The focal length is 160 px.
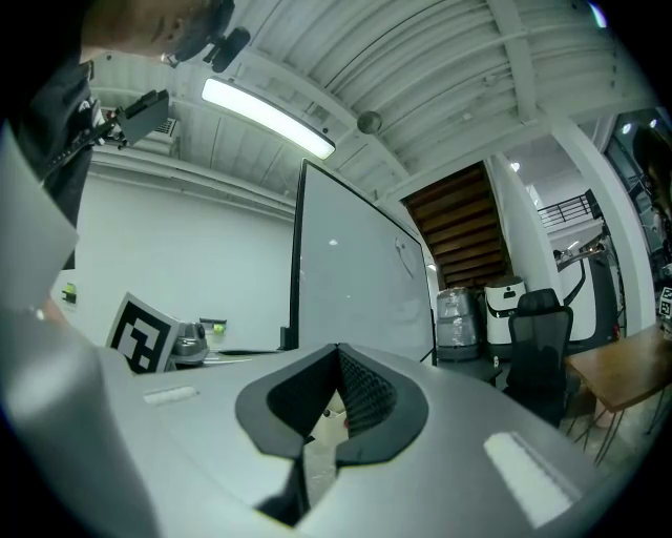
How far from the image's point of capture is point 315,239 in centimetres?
51.0

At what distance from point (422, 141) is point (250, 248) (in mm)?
2508

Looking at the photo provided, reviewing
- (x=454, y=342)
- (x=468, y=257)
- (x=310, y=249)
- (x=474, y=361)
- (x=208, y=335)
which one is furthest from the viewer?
(x=468, y=257)

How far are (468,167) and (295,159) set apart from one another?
7.288 feet

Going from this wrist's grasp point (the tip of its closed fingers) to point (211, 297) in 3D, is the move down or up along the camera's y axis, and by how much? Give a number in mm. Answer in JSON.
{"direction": "down", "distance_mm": 287}

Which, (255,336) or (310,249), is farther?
(255,336)

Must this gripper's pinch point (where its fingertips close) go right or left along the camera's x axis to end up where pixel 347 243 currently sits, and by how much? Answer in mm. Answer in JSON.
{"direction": "right", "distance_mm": 46}

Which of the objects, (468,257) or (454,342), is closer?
(454,342)

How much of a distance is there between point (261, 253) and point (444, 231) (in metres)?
2.899

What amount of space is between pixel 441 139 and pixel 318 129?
1380mm

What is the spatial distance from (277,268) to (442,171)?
2473 mm

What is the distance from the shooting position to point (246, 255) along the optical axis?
1908 mm

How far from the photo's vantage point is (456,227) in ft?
7.281

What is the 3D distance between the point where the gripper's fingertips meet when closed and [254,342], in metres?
2.030

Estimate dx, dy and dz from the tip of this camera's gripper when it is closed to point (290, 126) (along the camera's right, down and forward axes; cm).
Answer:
(-36.7, -118.0, 88.5)

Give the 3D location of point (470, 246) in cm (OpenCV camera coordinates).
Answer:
(238.6, -38.3, 233.3)

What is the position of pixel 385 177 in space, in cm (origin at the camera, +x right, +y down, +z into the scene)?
(68.0, -127.2, 199.6)

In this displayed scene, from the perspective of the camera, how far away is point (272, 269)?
82.63 inches

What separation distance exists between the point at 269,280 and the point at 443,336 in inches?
105.35

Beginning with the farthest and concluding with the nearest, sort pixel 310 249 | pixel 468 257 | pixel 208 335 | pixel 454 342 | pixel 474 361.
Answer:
pixel 468 257 > pixel 454 342 > pixel 474 361 > pixel 208 335 > pixel 310 249

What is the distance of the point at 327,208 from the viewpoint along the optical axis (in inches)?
22.82

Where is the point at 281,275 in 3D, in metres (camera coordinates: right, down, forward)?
(-0.781, 0.113, 2.168)

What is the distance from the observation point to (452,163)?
1380mm

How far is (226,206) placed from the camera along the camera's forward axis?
1862 mm

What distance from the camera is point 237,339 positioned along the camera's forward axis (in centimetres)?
155.8

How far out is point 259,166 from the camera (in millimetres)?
1706

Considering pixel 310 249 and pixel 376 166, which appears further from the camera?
pixel 376 166
